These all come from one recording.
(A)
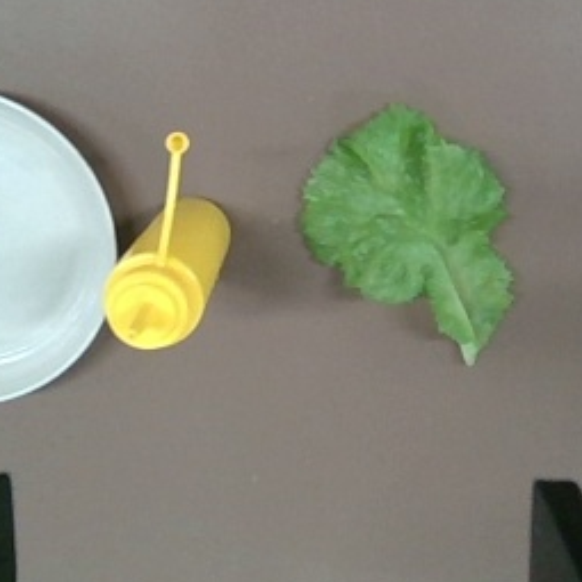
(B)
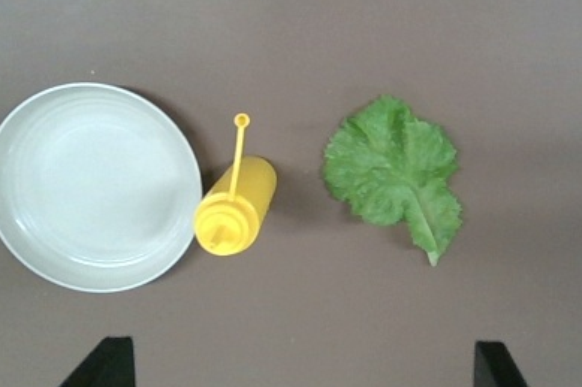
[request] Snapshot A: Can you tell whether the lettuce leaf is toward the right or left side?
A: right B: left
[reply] A
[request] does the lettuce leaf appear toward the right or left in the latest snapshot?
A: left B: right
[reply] B
